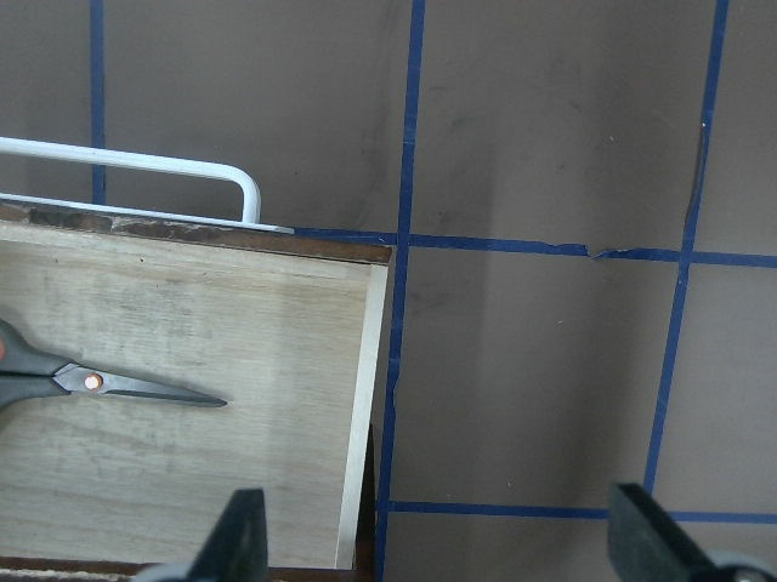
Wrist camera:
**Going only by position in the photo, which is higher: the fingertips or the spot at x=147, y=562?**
the fingertips

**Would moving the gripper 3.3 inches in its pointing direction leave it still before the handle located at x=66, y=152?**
yes

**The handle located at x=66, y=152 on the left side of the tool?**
yes

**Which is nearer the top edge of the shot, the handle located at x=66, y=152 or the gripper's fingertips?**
the handle located at x=66, y=152

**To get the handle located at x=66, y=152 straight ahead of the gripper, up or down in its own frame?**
up

